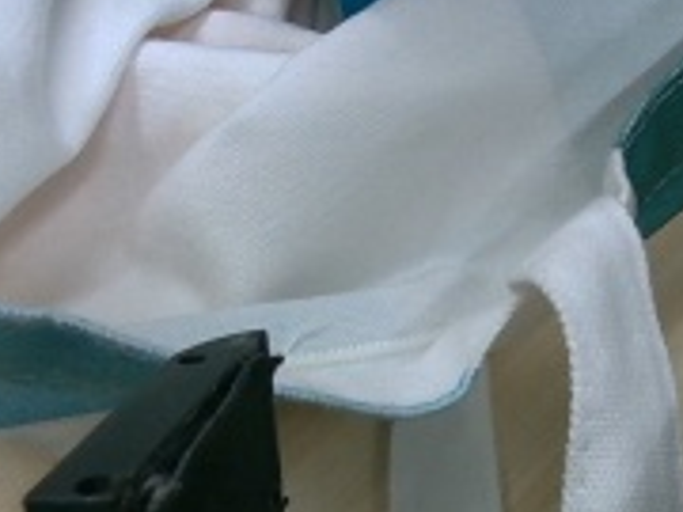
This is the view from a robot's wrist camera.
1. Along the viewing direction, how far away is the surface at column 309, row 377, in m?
0.123
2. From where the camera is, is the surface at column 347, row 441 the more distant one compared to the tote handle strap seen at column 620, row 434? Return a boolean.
true
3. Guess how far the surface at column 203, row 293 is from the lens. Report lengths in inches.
6.4
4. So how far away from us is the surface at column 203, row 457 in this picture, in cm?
8.0
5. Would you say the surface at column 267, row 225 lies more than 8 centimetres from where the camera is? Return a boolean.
true
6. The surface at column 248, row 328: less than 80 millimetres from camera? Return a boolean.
false
